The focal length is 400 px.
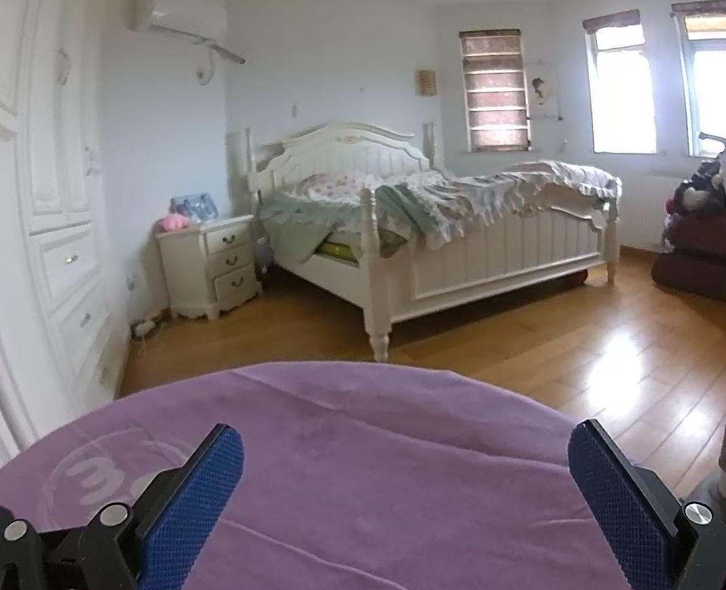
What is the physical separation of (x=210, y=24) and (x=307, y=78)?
1.03 metres

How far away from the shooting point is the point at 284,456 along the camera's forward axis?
0.856ft

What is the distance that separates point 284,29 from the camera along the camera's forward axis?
300.7 centimetres

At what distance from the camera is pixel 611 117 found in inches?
115.62

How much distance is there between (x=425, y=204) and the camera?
1607 millimetres

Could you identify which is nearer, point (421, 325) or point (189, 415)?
point (189, 415)

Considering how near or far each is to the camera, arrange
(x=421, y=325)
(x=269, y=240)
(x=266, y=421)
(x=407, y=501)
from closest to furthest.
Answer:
(x=407, y=501), (x=266, y=421), (x=421, y=325), (x=269, y=240)

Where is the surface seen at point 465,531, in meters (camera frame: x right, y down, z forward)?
(0.052, 0.123, 0.181)

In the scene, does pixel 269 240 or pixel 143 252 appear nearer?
pixel 143 252

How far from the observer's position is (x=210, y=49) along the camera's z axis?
2.67 metres

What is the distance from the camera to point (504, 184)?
177.3 cm

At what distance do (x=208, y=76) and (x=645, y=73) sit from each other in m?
3.64

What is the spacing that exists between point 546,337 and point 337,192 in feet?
6.30

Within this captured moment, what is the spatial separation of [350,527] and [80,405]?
1.11 m

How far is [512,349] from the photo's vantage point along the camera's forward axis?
1.65m

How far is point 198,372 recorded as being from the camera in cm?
170.1

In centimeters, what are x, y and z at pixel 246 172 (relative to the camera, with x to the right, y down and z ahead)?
(-96.2, -100.4, 312.5)

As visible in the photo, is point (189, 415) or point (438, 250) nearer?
point (189, 415)

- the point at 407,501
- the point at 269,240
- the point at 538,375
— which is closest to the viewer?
the point at 407,501

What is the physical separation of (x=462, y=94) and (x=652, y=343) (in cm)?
326.2

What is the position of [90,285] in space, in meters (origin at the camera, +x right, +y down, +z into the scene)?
(-1.097, -0.056, 1.365)

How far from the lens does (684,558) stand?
0.152 ft

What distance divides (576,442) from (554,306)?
221.7 centimetres
